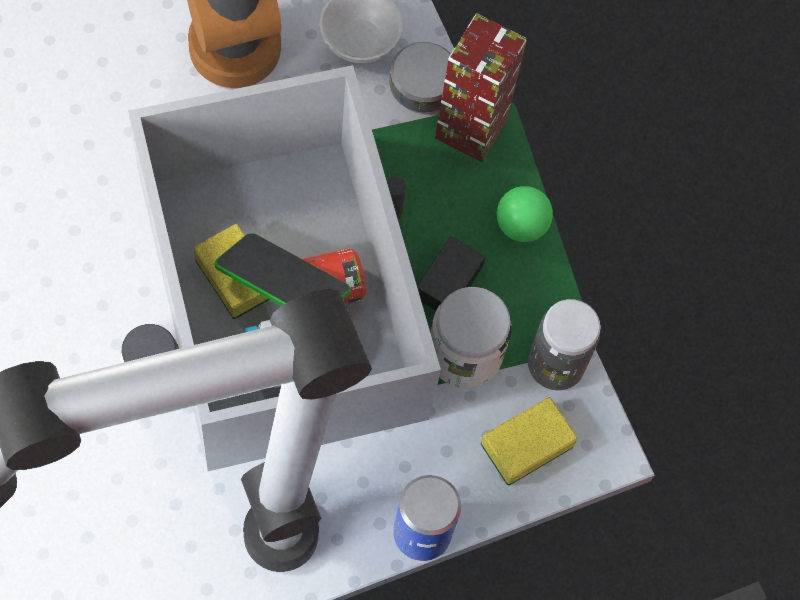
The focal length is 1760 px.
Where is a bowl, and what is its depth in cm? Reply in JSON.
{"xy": [361, 28], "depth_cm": 221.7}
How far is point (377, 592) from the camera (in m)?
2.745
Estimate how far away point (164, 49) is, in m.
2.193
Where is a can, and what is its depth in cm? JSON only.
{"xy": [419, 76], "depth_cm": 216.1}
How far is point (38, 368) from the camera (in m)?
1.441
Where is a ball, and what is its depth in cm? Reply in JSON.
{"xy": [524, 214], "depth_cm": 206.6}
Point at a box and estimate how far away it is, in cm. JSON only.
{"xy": [479, 86], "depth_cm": 200.5}
